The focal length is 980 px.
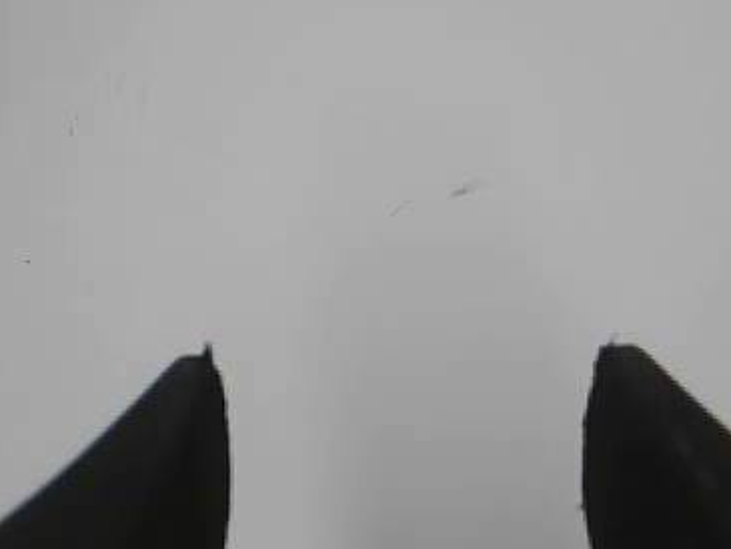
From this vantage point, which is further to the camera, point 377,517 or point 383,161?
point 383,161

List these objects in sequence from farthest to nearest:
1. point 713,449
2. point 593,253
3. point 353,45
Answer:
point 353,45
point 593,253
point 713,449

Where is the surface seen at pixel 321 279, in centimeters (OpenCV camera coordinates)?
(-1.7, 0.2, 37.6)

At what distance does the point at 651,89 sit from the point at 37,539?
37.4 cm

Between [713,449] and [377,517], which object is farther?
[377,517]

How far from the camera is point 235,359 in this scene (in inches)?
14.27

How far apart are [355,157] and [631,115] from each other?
117 mm

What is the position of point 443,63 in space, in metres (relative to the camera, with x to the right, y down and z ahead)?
(0.034, -0.092, 0.422)

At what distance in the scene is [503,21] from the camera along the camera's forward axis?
1.418ft

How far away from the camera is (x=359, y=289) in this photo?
373 millimetres

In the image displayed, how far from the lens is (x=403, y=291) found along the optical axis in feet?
1.219

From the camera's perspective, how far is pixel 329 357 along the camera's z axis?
14.20 inches

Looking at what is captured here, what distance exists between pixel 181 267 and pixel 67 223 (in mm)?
51

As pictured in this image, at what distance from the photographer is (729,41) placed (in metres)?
0.419

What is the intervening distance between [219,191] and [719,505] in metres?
0.331

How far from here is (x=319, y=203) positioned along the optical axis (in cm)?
39.2

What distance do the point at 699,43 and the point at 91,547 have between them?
39.8cm

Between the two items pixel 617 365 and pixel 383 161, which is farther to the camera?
pixel 383 161

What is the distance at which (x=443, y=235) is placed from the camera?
0.382m

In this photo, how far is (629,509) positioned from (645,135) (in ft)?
1.048

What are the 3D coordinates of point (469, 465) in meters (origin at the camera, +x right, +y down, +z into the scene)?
(0.036, 0.065, 0.339)

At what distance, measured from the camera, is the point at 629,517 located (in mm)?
102

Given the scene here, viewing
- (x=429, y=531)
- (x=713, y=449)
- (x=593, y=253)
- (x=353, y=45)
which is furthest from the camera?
(x=353, y=45)
